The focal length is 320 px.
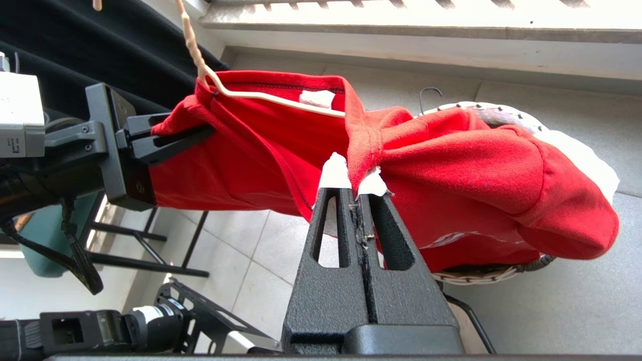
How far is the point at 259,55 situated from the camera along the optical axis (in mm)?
1575

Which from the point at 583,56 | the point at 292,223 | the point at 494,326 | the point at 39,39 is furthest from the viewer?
the point at 292,223

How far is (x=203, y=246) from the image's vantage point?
59.00 inches

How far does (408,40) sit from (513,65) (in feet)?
0.951

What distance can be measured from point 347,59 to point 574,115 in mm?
745

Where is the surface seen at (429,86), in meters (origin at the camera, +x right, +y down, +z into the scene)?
(0.354, -0.311, 1.071)

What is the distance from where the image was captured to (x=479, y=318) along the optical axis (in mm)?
847

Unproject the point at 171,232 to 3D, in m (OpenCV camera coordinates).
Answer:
(-0.768, 0.268, 1.628)

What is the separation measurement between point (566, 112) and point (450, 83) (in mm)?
330

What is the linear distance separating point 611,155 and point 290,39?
1066 millimetres

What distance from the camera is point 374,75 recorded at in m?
1.194

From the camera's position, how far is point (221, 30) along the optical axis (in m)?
1.425

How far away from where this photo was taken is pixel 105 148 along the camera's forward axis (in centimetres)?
25.7

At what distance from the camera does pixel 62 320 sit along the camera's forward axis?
1.548 feet

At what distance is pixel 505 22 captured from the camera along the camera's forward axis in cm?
70.6

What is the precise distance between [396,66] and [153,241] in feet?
4.632

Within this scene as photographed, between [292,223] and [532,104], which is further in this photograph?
[292,223]

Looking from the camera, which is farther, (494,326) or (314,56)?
(314,56)

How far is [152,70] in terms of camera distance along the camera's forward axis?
65.1 cm

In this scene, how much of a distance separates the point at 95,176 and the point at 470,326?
684 millimetres

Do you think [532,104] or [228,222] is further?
[228,222]

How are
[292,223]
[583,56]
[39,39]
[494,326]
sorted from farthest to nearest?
[292,223] > [494,326] > [583,56] > [39,39]

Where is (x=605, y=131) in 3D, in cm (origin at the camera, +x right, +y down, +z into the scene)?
(70.6, -12.0, 79.3)
